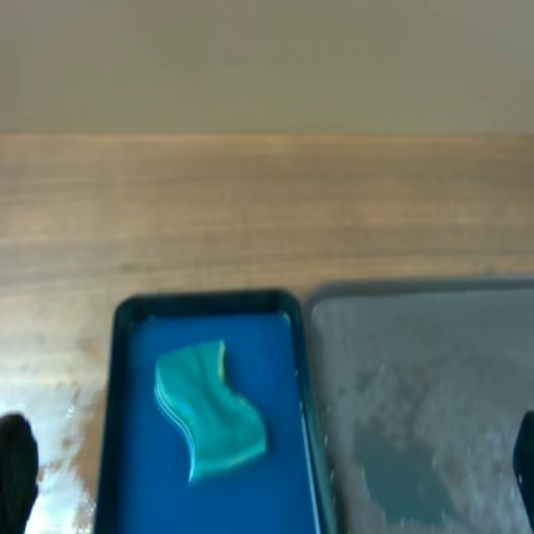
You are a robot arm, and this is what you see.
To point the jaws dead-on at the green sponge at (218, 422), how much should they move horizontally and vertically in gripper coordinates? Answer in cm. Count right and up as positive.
-5.1, -23.8
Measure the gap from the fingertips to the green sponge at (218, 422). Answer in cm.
35.0
